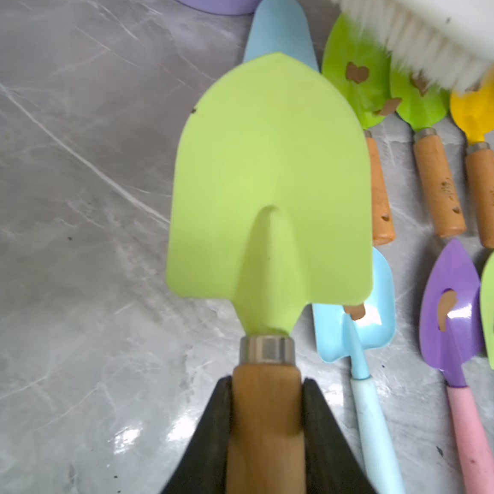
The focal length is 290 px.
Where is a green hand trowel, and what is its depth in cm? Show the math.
Position in the image: (271, 225)
Edges: (167, 273), (371, 273)
Span in pixels = 371 - 167 = 204 px
Actual span ~ 6.9 cm
Distance from the camera = focal length * actual span / span in pixels = 290 * 6.9 / 204 = 9.8 cm
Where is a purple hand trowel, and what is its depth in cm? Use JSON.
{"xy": [451, 315], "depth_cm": 24.9}
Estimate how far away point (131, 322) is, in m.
0.202
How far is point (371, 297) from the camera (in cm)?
23.1
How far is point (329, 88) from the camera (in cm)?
11.3
